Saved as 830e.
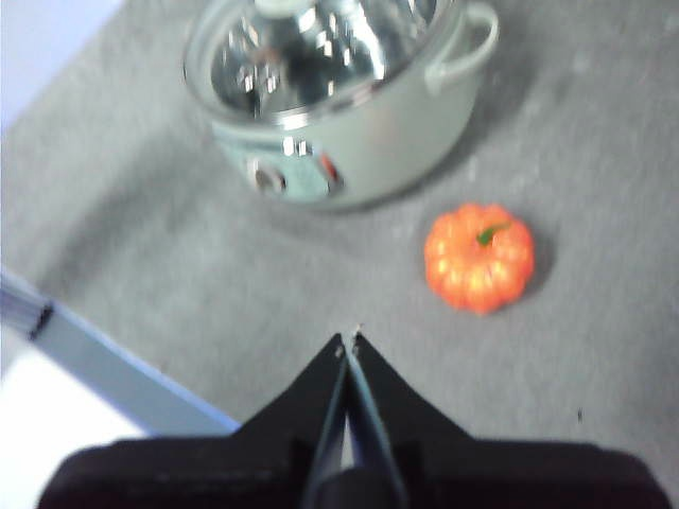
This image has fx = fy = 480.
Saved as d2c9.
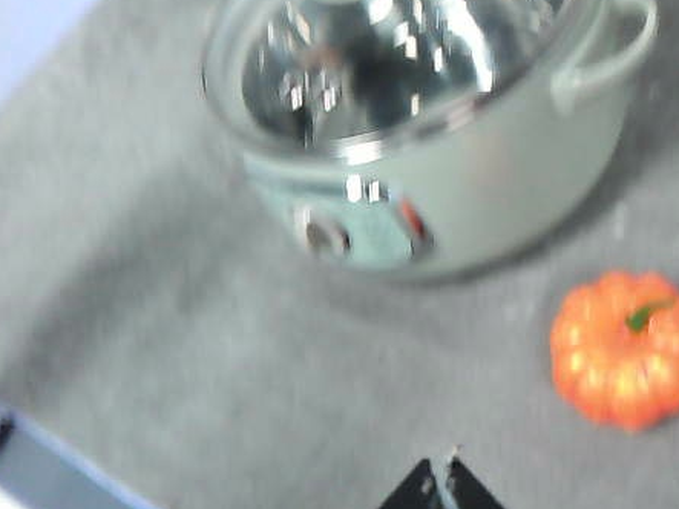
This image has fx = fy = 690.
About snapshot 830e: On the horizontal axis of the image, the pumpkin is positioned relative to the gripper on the right.
